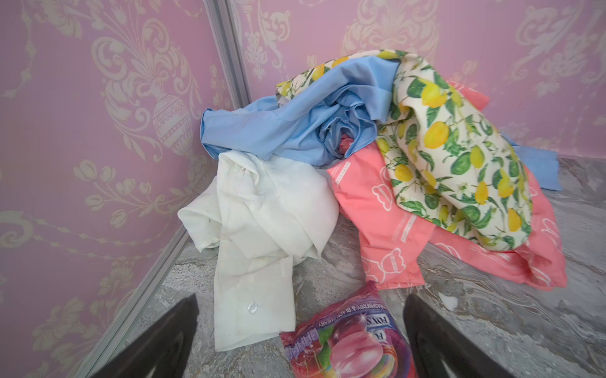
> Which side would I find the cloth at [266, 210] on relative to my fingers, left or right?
left
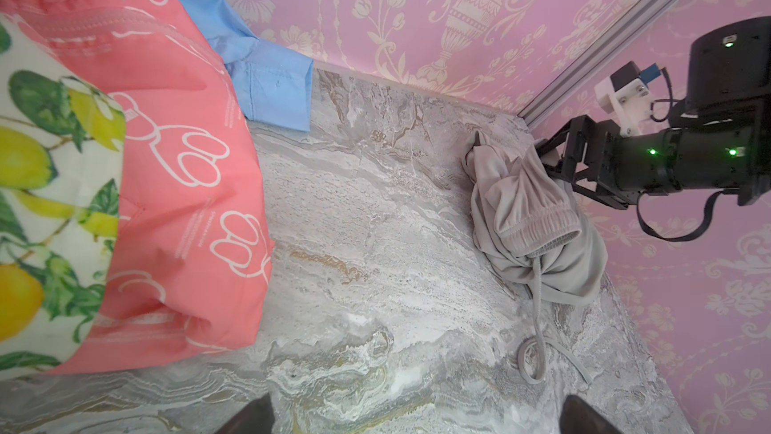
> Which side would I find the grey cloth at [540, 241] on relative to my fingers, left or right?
right
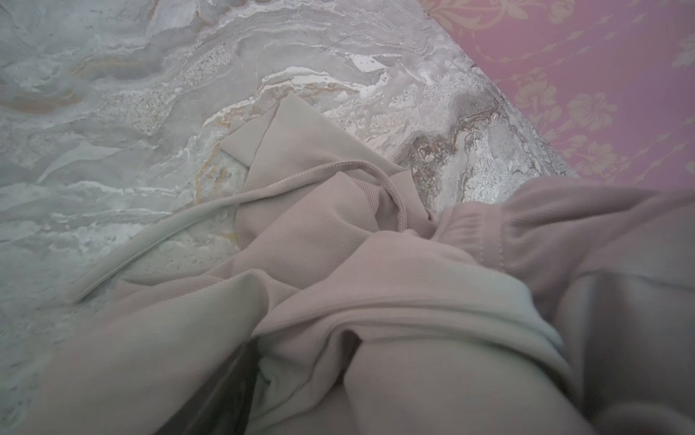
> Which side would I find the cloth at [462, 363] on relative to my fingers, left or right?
right
